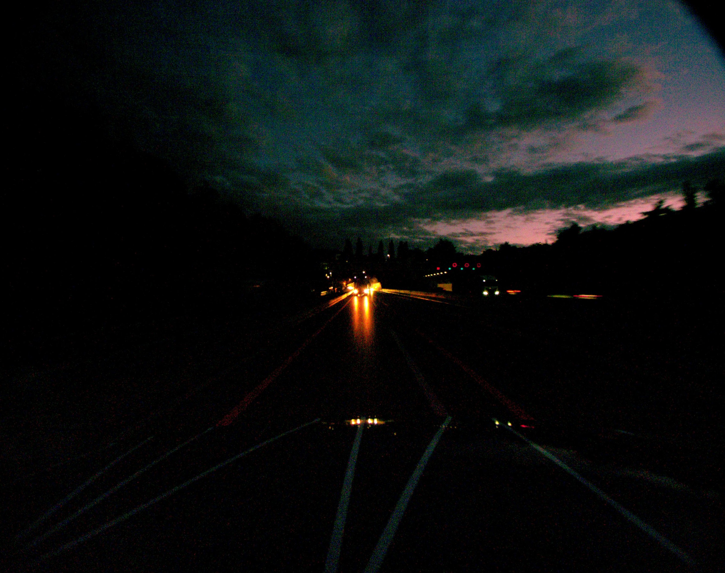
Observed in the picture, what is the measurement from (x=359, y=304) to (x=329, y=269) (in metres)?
54.6

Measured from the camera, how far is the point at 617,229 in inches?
1998

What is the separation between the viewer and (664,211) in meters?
40.1

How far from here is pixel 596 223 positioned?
5143cm

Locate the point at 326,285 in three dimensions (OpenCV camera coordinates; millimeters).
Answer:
(-7817, -830, 53144)

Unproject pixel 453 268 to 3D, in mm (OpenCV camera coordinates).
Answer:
(26895, -6312, 76149)

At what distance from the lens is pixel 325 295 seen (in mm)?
43710

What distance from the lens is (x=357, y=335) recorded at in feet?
28.7

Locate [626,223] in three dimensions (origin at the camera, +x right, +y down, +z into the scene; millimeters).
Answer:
(50144, -12454, 48604)

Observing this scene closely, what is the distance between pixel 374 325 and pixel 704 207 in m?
50.0

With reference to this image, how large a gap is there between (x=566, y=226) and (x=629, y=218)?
10.2 m

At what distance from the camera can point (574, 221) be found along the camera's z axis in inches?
2237

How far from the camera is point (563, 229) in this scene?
2298 inches

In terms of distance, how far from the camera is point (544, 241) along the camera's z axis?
67.0 meters

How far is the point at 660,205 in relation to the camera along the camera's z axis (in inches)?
1665
